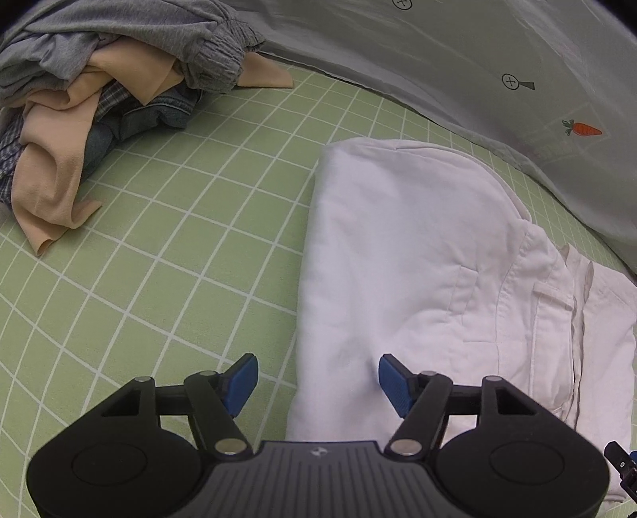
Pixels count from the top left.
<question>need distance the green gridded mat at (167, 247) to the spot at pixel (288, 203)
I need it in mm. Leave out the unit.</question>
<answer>107</answer>
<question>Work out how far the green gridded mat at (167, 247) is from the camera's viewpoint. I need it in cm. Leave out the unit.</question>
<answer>20.5</answer>
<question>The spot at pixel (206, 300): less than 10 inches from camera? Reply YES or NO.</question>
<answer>YES</answer>
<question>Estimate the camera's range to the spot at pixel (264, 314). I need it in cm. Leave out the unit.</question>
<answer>20.0</answer>
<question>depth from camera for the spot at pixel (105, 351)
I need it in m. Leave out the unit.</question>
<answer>0.162</answer>
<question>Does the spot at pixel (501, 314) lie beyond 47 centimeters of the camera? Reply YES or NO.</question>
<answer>NO</answer>
